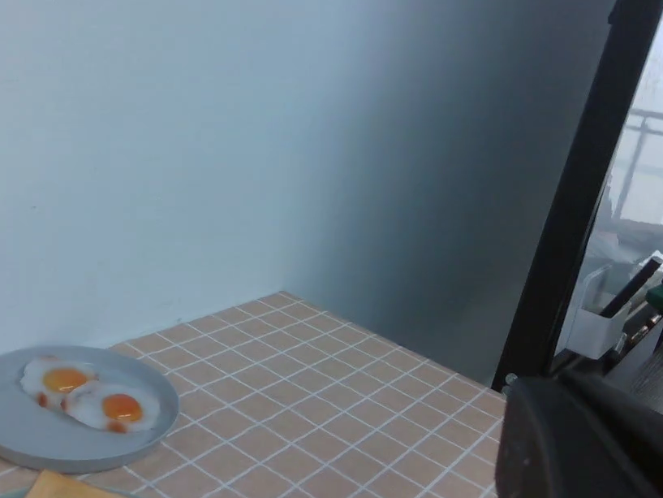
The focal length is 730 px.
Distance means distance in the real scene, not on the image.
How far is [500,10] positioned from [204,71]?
77.7cm

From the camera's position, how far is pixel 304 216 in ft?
3.423

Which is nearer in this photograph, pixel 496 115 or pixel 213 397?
pixel 213 397

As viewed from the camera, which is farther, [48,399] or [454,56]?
[454,56]

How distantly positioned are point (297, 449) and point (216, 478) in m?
0.099

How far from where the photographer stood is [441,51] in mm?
1223

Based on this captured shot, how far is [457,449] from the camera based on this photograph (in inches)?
30.13

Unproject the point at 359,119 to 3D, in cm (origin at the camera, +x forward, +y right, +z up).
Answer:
(108.2, 4.1, 18.9)

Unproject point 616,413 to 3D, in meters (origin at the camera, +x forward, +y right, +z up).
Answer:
(0.106, 0.039, -0.023)

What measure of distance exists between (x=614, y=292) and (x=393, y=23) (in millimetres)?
572

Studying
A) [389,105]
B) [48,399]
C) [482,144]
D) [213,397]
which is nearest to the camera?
[48,399]

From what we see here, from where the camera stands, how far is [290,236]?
1032 millimetres

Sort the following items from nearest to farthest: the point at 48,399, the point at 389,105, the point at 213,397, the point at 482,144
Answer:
the point at 48,399 → the point at 213,397 → the point at 389,105 → the point at 482,144

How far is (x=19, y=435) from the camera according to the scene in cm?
59.3

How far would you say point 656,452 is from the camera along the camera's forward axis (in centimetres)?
9.7

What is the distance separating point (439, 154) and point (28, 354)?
88.2cm

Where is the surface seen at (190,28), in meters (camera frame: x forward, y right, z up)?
(0.732, -0.142, 0.223)

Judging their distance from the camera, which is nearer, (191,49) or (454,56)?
(191,49)

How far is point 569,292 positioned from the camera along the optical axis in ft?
3.282

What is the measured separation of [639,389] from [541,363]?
166 mm

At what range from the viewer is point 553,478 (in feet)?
0.301

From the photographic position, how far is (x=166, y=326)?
862mm

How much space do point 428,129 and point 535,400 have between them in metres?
1.219
